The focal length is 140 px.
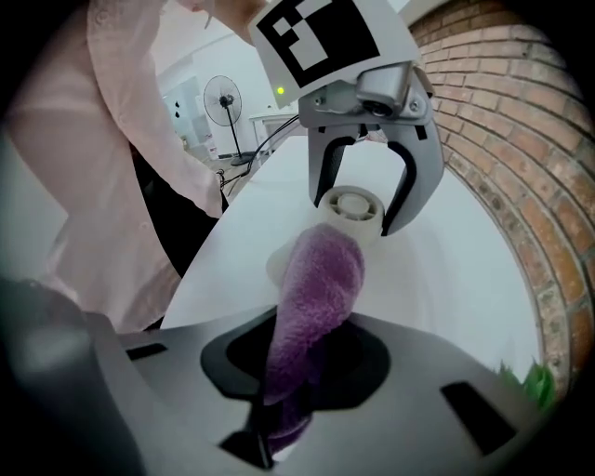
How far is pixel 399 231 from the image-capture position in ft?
0.552

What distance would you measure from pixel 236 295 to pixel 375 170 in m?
0.357

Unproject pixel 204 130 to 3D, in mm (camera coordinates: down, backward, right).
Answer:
(-2122, -2125, -1879)

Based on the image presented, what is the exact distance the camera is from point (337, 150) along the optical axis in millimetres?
125

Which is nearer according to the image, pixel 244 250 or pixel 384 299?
pixel 384 299

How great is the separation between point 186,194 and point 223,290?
0.574 feet

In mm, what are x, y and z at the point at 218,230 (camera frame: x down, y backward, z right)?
(-8, -186, -113)

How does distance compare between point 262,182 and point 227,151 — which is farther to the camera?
point 227,151

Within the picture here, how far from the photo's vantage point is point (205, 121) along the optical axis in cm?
197.5

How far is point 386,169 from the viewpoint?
29.0 centimetres

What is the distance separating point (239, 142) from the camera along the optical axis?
2158 millimetres

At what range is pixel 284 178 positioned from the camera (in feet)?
0.875

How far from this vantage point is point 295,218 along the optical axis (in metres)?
0.193

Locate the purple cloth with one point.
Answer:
(321, 280)

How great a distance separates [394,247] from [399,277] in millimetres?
40

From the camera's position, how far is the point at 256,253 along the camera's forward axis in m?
0.158

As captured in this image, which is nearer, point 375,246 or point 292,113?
point 375,246

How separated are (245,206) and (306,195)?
10.1 centimetres
